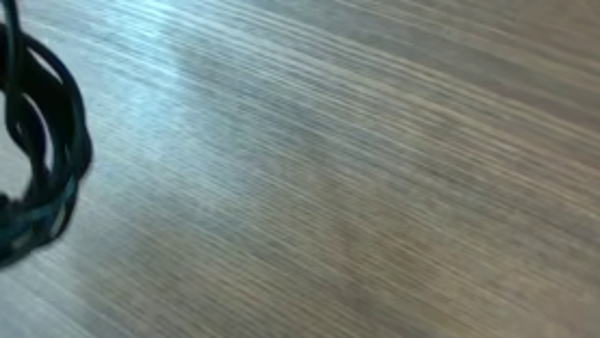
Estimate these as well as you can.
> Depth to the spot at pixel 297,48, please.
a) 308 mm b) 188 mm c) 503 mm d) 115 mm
a) 308 mm
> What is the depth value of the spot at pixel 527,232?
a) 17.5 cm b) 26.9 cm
b) 26.9 cm
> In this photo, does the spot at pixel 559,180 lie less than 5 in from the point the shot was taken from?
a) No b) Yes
a) No
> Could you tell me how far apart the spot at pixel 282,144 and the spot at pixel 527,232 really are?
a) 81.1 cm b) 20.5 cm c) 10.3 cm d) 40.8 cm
c) 10.3 cm
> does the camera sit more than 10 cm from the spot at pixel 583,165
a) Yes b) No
a) Yes
